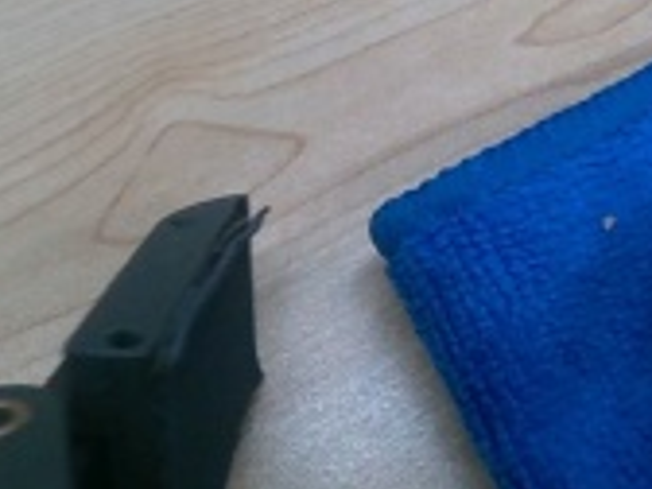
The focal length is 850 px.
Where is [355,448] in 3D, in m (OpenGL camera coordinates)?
(0.004, -0.025, -0.105)

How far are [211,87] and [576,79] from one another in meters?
0.055

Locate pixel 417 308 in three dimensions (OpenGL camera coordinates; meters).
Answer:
(0.011, -0.007, -0.098)

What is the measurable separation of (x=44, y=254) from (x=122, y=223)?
0.011 m

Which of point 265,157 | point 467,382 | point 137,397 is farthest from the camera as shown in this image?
point 265,157

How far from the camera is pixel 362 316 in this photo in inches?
4.35

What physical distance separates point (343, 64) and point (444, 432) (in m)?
0.056

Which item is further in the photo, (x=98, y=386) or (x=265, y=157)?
(x=265, y=157)

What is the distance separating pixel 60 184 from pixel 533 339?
68 millimetres

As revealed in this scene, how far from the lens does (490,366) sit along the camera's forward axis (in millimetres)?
91

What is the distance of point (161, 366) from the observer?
0.219 ft

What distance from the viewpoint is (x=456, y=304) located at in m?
0.093

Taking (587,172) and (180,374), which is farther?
(587,172)

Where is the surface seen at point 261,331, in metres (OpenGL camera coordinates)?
(-0.008, -0.011, -0.111)

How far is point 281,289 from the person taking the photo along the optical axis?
0.113 meters

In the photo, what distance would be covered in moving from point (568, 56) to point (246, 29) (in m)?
0.050

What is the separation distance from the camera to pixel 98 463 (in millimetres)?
68

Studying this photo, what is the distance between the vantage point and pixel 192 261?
8.1 centimetres

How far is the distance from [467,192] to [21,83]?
0.069 meters

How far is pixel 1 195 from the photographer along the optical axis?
0.388 feet

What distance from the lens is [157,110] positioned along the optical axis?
0.405 ft

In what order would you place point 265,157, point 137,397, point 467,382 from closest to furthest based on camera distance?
point 137,397, point 467,382, point 265,157
